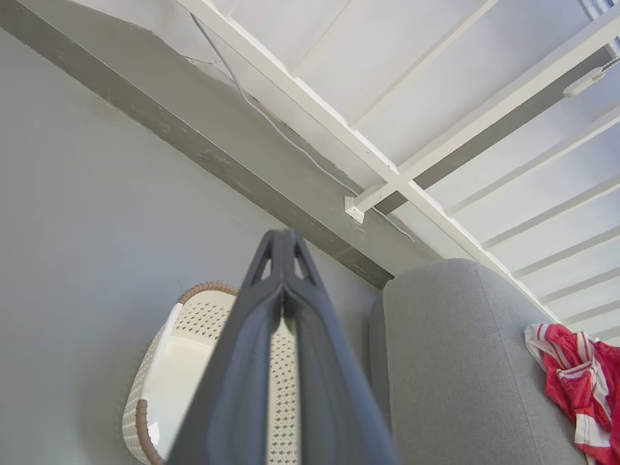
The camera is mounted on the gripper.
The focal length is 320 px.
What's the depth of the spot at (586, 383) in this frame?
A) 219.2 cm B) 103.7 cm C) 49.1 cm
C
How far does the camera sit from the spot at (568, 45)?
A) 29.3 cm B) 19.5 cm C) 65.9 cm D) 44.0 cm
C
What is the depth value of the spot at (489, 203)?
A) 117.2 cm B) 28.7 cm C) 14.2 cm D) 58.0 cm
A
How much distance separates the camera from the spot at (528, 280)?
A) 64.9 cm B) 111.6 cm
B
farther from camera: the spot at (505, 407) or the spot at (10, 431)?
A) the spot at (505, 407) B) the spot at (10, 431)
A
